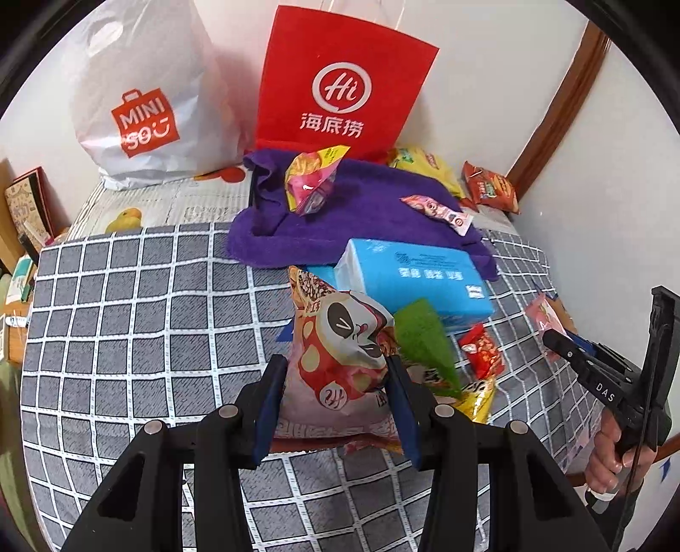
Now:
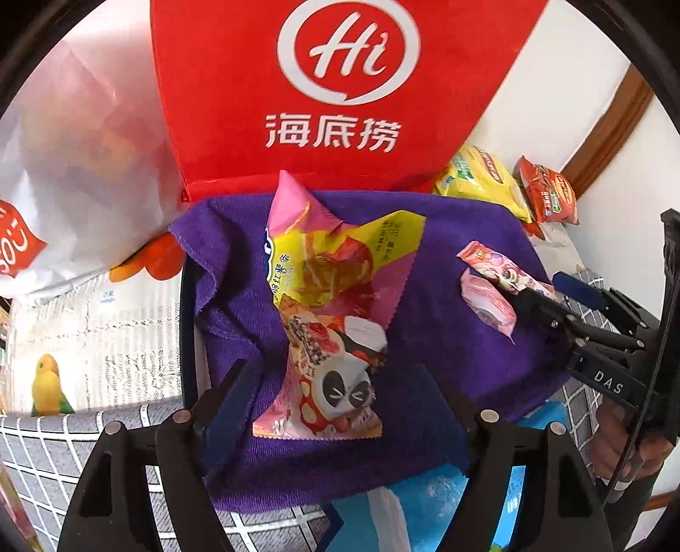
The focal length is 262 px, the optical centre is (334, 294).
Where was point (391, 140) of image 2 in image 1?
[358, 131]
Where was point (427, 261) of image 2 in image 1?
[378, 196]
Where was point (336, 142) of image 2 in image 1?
[332, 130]
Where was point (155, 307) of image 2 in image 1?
[225, 191]
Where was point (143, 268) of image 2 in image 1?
[219, 177]
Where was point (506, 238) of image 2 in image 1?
[436, 194]
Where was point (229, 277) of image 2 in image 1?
[272, 182]
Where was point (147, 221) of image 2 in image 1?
[228, 154]
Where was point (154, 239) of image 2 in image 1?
[226, 168]
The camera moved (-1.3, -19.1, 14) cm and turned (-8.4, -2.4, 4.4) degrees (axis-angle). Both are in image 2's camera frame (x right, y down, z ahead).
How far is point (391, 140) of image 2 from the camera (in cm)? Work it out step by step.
In image 1: (358, 131)
Lens distortion: too large to triangulate
Depth ≈ 16.7 cm
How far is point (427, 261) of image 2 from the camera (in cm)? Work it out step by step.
In image 1: (378, 196)
Lens distortion: too large to triangulate
Depth ≈ 22.7 cm
